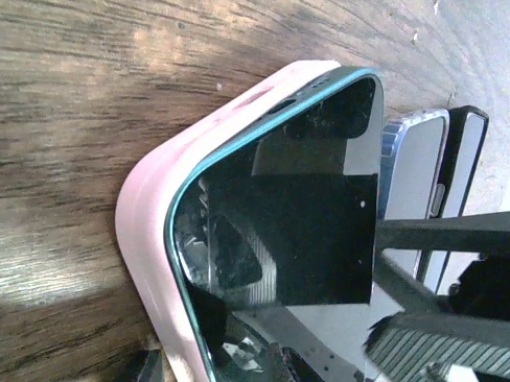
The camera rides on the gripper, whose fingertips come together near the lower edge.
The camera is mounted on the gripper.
Estimate the distance from the fingertips to the pink rubbery phone case near 154,181. (in mm) Use a full sentence. Answer: From the end effector fingertips to the pink rubbery phone case near 154,181 it is 50 millimeters.
